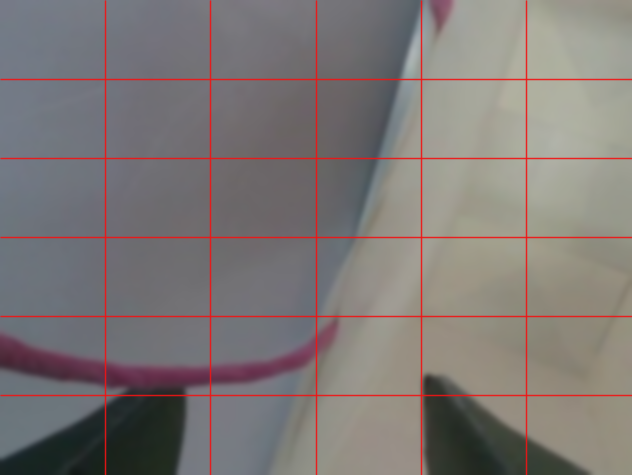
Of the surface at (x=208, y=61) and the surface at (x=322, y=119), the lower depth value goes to the surface at (x=208, y=61).
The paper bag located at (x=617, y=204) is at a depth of 35.9 cm.
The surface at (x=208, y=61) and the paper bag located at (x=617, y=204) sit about 25.7 cm from each other.
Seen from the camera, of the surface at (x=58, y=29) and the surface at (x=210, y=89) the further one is the surface at (x=210, y=89).
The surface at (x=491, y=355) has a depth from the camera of 39.2 cm.
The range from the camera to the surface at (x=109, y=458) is 9.2 cm.
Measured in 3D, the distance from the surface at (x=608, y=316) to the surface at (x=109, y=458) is 34.7 cm.
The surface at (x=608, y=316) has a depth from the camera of 37.0 cm.
